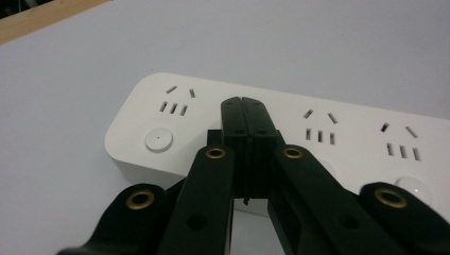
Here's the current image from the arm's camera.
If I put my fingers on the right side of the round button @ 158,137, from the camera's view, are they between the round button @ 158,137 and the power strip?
yes

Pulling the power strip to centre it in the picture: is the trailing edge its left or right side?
right

